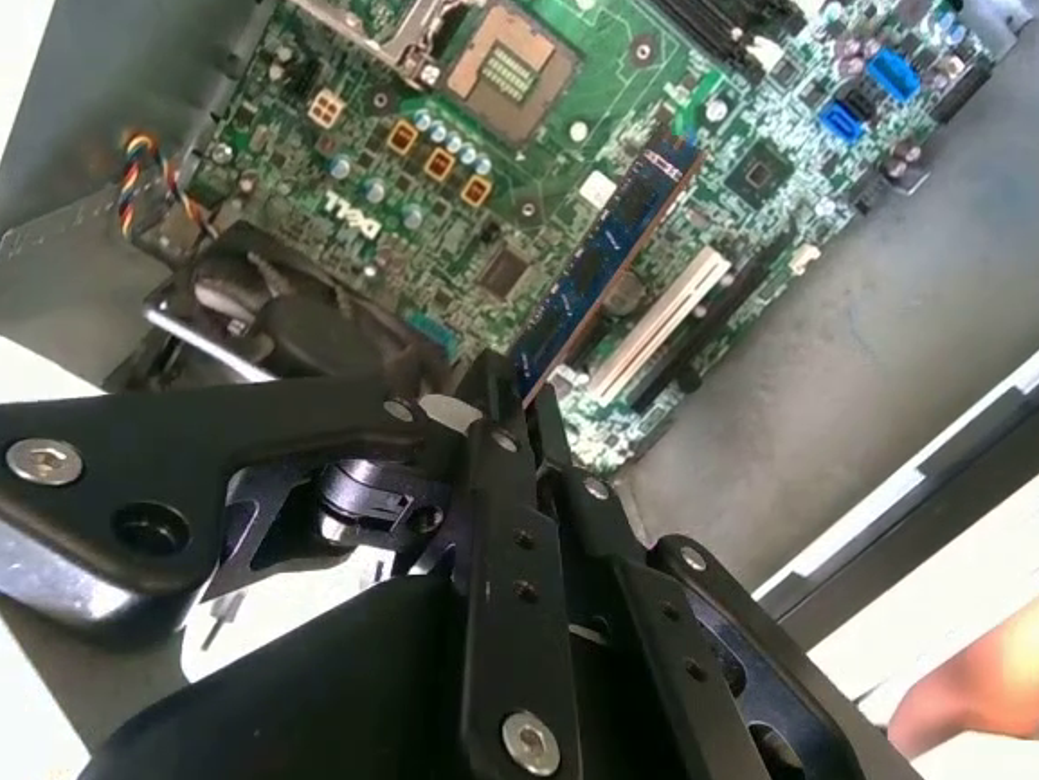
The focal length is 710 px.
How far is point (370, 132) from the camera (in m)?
0.293
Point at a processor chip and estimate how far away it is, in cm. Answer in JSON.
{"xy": [510, 72], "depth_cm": 28.3}
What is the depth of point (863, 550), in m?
0.207
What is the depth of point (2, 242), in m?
0.186
